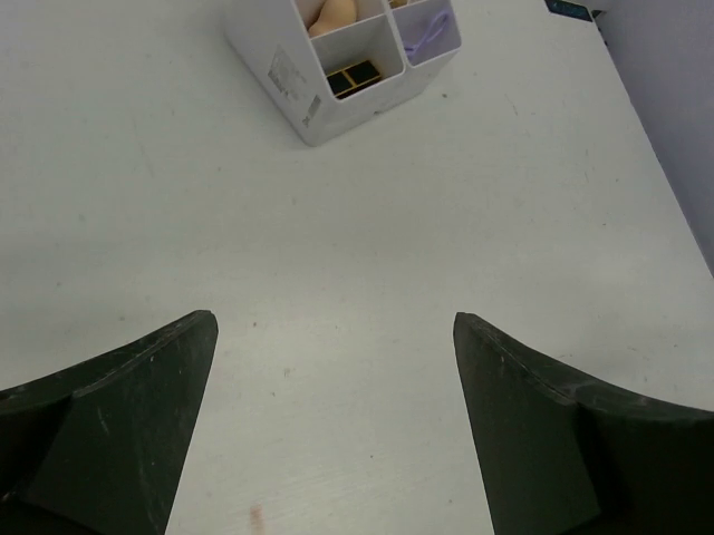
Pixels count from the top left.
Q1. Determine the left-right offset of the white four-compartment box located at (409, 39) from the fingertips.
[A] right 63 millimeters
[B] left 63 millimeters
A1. A

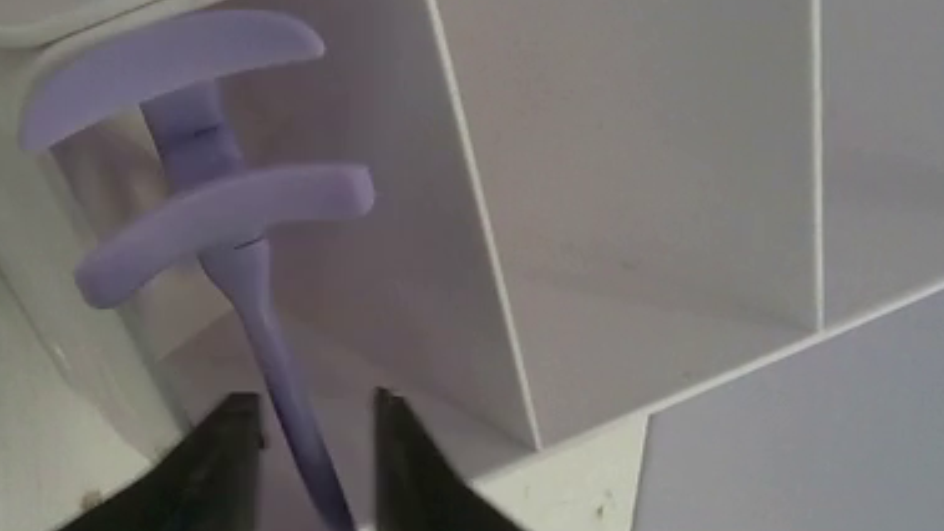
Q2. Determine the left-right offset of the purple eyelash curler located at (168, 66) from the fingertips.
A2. left 15 millimeters

